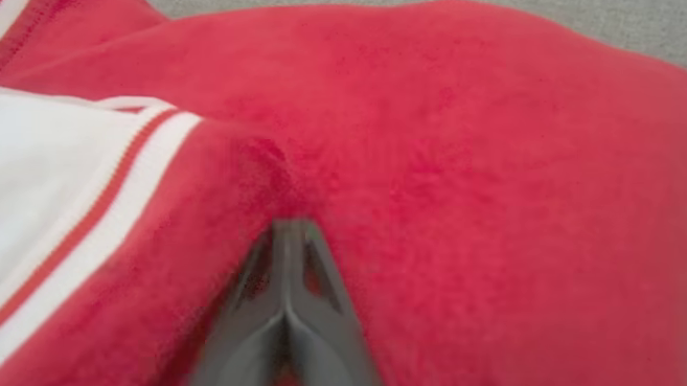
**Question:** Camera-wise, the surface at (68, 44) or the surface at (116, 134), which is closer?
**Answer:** the surface at (116, 134)

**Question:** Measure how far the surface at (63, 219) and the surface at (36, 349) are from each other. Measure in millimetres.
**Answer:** ~21 mm

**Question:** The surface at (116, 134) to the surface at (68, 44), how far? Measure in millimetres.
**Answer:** ~85 mm

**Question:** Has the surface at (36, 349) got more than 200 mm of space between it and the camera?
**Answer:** no

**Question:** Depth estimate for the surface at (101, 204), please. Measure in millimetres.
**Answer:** ~79 mm

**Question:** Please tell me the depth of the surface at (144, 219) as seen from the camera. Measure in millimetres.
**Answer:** ~76 mm

